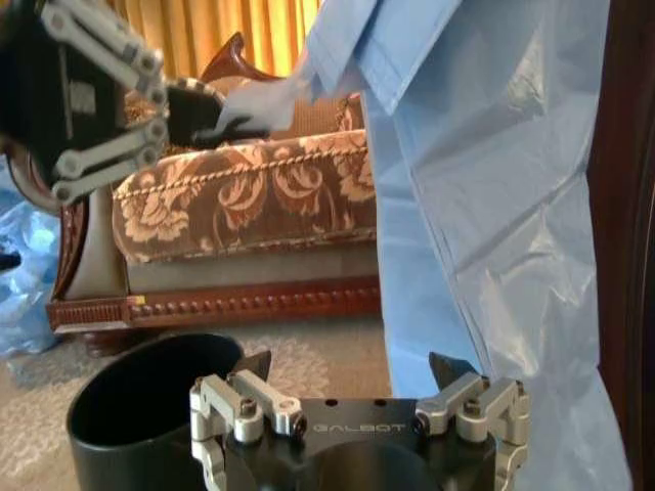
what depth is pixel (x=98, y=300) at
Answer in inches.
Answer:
40.8
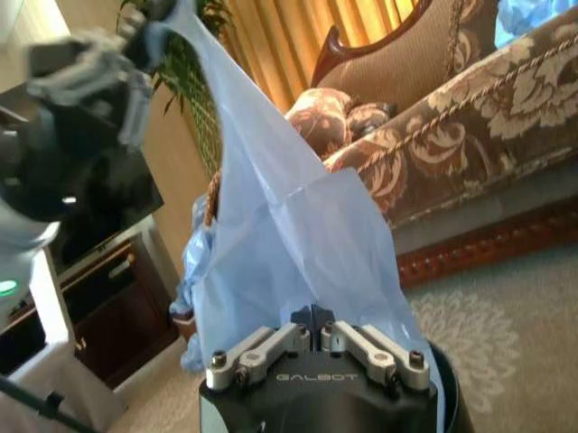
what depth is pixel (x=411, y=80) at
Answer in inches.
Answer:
58.7
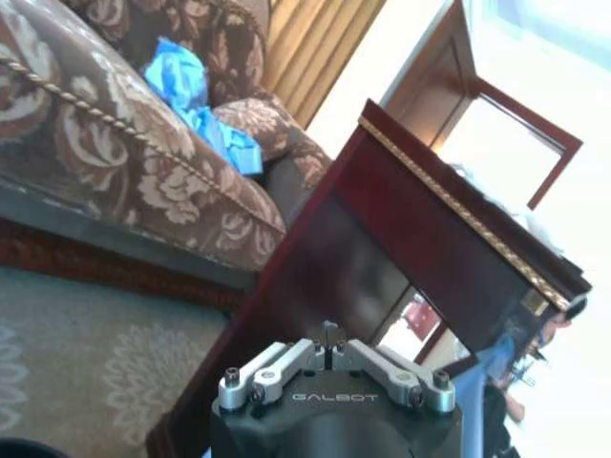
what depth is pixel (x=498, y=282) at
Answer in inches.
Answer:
20.4
